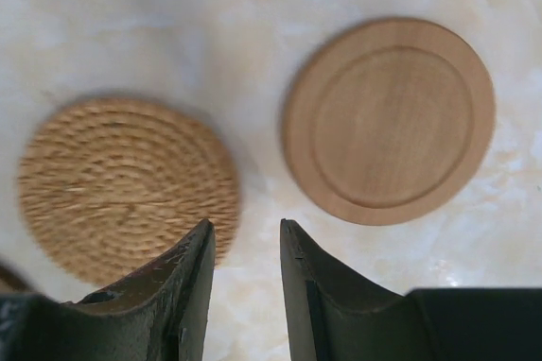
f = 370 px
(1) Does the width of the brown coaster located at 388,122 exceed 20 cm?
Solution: No.
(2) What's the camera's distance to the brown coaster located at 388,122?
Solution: ~15.7 cm.
